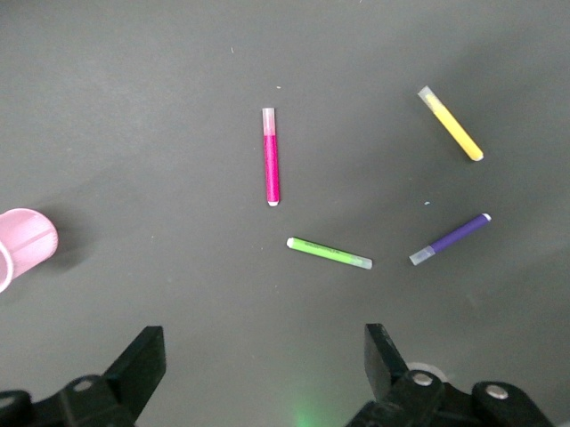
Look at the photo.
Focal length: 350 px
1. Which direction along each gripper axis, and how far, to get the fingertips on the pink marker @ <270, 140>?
0.5 inches left; 5.5 inches up; 12.3 inches forward
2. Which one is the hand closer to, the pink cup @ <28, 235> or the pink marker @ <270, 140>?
The pink marker
